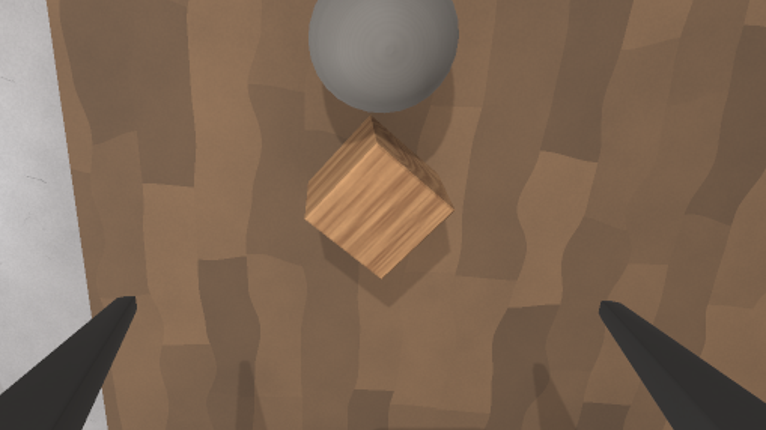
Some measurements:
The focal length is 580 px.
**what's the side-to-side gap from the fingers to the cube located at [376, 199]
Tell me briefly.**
Should be 0.2 in right.

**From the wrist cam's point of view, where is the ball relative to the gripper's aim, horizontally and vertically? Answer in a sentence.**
Adjust 0.2 in right and 2.1 in up.

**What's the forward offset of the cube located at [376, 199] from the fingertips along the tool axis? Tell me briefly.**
Still 1.7 in.

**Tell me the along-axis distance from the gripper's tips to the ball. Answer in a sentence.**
That'd be 1.3 in.

